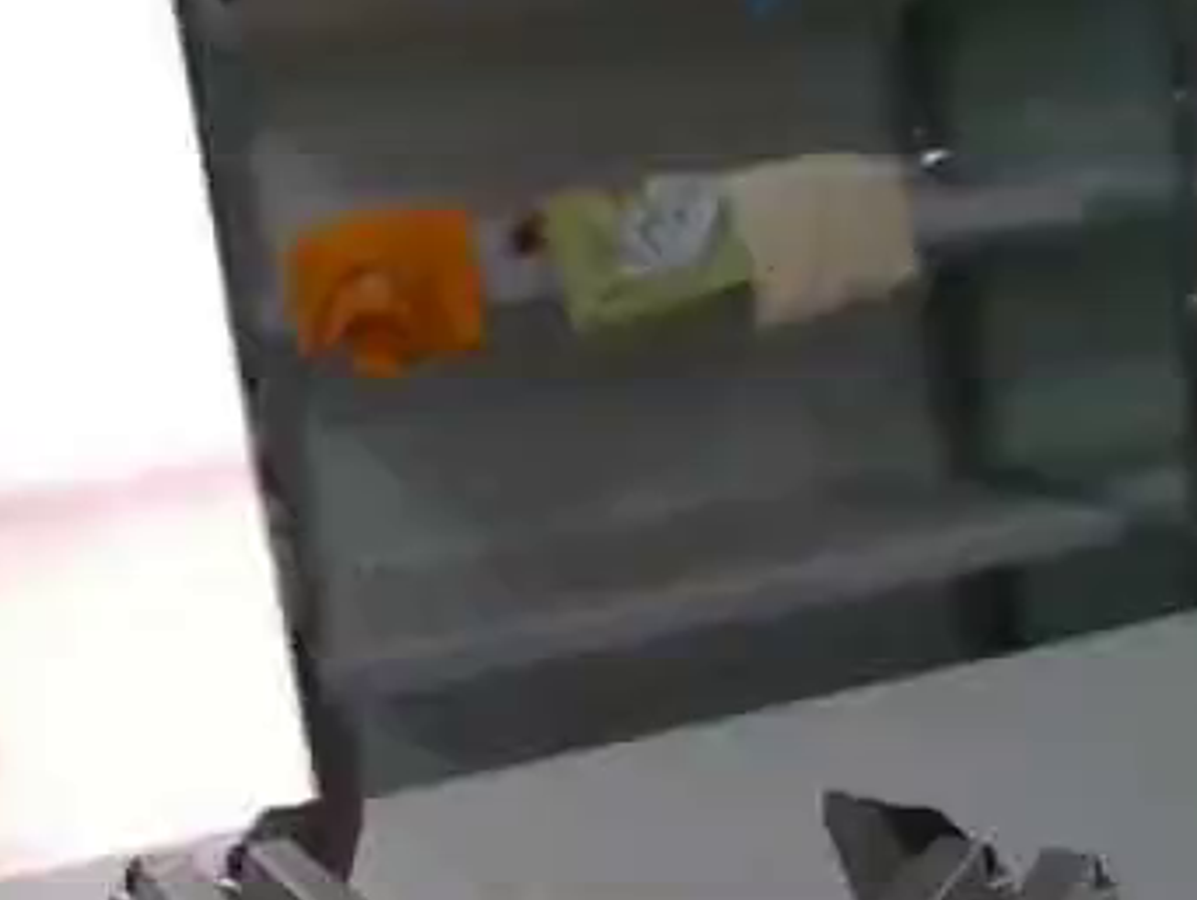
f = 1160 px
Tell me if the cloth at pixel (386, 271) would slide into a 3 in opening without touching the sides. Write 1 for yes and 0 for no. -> 0
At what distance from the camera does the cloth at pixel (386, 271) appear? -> 109 cm.
